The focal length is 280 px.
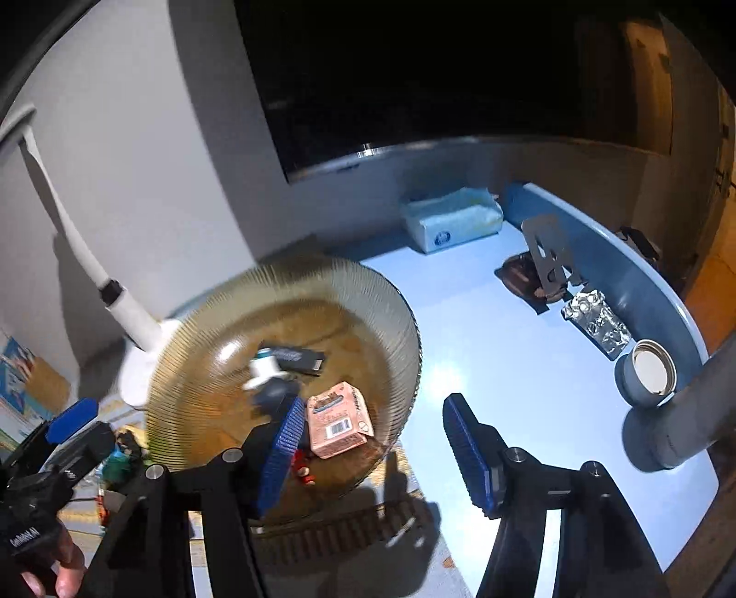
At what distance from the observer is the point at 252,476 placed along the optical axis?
0.067 m

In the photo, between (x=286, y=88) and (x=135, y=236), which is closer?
(x=286, y=88)

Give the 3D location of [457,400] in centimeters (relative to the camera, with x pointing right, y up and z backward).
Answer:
(3.4, -3.0, -10.6)

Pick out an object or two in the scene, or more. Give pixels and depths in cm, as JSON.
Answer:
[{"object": "pink carton", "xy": [338, 421], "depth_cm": 22.3}, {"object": "white desk lamp", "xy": [134, 322], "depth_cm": 30.8}, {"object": "small red-clothed figurine", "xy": [303, 466], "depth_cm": 21.2}, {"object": "metal stand", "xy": [549, 253], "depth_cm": 28.7}, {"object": "foil blister", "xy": [595, 322], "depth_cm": 25.9}, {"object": "tissue pack", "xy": [453, 221], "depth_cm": 37.5}]

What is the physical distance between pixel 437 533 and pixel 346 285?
0.261 meters

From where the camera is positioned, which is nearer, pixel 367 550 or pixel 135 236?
pixel 367 550

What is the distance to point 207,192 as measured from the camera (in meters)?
0.308

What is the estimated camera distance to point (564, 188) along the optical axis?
0.497 metres

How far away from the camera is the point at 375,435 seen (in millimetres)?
229

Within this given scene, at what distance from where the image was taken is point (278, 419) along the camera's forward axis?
0.314 feet

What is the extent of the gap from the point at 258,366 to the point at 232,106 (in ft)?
1.050

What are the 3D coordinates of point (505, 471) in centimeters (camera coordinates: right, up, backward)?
(3.9, -4.3, -6.8)

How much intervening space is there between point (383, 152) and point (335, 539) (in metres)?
0.362

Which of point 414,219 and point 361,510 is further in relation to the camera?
point 414,219

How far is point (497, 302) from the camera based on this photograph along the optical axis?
32.1 cm

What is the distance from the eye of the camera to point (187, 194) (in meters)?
0.297

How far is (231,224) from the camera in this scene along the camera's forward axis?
355mm

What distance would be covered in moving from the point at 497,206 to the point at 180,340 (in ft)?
1.543
